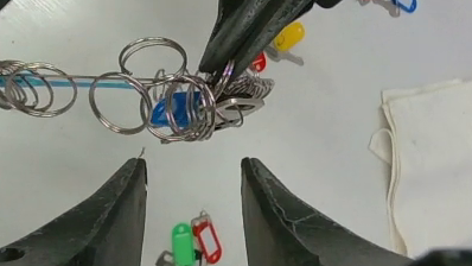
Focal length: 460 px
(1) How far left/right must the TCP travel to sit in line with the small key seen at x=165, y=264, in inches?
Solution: 1.3 to the left
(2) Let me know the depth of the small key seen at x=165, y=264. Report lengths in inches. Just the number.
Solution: 18.3
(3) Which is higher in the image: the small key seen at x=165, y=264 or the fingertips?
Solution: the fingertips
